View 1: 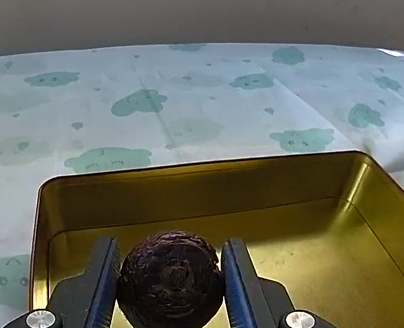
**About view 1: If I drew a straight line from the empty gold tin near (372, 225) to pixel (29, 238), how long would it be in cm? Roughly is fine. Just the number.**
25

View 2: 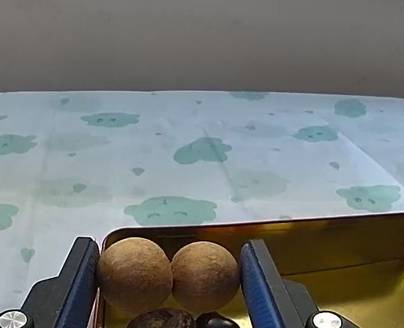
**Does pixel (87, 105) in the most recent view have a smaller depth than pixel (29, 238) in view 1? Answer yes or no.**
No.

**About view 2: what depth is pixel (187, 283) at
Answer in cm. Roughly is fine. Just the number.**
11

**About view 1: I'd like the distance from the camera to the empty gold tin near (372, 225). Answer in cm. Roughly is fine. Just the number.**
28

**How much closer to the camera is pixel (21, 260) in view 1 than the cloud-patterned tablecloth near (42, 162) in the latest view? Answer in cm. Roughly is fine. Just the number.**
12

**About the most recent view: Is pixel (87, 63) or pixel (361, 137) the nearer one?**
pixel (361, 137)

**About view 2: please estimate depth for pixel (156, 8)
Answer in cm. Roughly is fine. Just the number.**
57

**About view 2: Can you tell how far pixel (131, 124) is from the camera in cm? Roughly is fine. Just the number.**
43

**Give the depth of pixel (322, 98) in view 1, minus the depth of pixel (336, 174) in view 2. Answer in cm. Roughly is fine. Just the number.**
8

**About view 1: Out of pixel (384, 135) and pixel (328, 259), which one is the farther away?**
pixel (384, 135)

